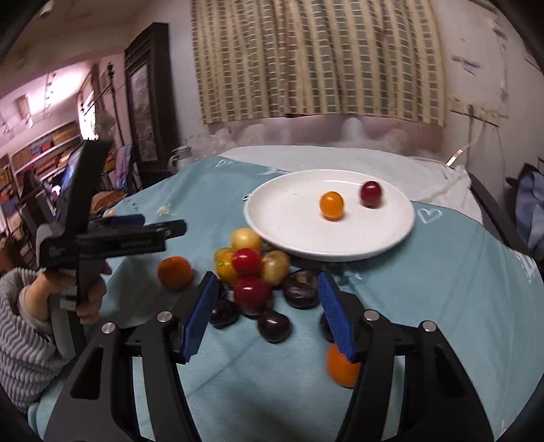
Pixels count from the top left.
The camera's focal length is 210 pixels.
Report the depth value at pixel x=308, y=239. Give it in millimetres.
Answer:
275
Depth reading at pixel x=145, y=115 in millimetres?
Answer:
1359
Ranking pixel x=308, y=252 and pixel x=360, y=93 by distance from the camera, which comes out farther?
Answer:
pixel x=360, y=93
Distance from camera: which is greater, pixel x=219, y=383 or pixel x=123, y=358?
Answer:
pixel x=219, y=383
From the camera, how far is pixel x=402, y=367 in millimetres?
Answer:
110
